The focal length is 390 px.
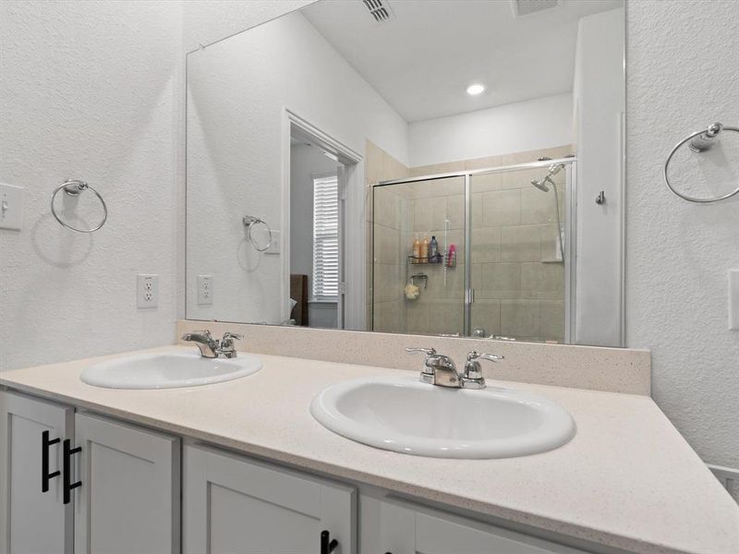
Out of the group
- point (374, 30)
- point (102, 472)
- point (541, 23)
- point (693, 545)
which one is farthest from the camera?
point (374, 30)

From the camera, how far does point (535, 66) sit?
3.48ft

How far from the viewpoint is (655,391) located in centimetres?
91

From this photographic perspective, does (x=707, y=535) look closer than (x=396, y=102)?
Yes

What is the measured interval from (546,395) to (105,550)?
42.3 inches

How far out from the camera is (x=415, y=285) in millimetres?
1194

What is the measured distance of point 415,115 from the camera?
1.18 metres

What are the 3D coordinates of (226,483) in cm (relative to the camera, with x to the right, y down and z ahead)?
(-26, 38, 71)

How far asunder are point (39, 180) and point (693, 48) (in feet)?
5.62

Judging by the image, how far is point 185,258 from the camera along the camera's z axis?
162 cm

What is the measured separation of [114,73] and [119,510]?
1345 mm

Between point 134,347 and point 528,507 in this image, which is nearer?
point 528,507

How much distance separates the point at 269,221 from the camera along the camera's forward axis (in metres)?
1.48

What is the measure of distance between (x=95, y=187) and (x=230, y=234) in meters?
0.46

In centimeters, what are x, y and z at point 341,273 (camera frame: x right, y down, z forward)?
(-10, -1, 132)

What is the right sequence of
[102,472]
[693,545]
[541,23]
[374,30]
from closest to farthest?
1. [693,545]
2. [102,472]
3. [541,23]
4. [374,30]

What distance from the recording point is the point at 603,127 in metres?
0.98

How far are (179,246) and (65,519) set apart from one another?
3.17 feet

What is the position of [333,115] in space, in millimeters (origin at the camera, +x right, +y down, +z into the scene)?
(-125, -551, 1340)

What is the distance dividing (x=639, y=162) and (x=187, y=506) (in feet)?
4.10

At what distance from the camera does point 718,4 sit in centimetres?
85

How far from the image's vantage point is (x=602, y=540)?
1.44 ft
